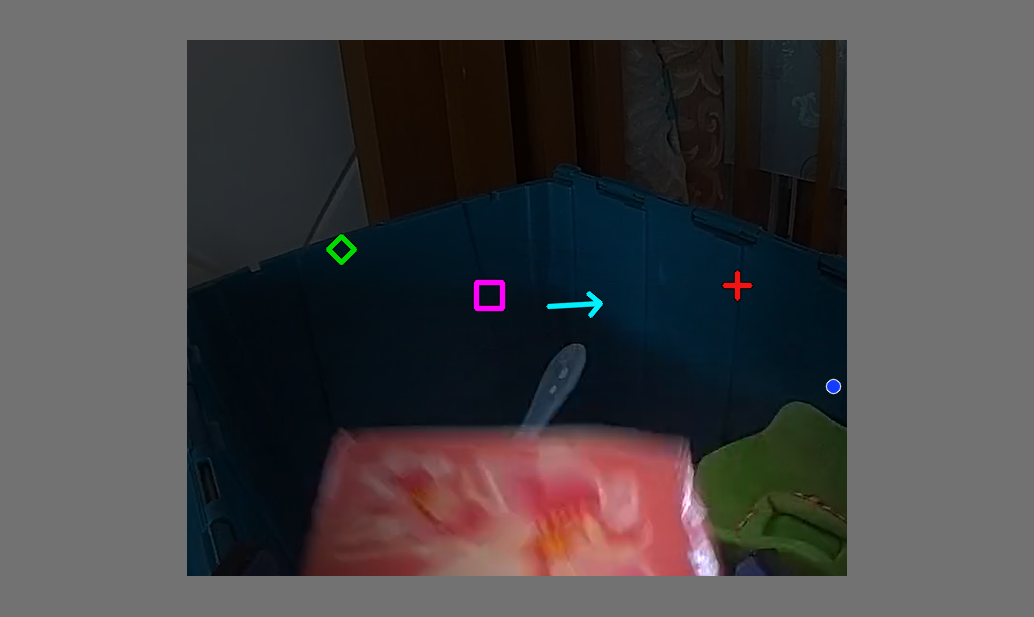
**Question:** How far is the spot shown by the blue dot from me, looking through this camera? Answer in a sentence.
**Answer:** The spot shown by the blue dot sits 14.2in from the camera.

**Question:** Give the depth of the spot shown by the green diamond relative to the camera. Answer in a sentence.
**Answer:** The spot shown by the green diamond is at a depth of 19.2in.

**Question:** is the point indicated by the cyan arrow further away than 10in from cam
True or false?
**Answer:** True.

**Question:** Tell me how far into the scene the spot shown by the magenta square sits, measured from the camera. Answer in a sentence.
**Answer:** The spot shown by the magenta square lies at roughly 22.6in from the camera.

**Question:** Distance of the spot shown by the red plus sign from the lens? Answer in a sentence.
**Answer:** The depth at the spot shown by the red plus sign is 16.4in.

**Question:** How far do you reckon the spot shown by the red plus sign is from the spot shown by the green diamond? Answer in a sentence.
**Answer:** Measured point to point, the spot shown by the red plus sign and the spot shown by the green diamond are 12.6in apart.

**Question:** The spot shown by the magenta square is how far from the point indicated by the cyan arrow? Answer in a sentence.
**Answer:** Between the point indicated by the cyan arrow and the spot shown by the magenta square, the distance is 4.2in.

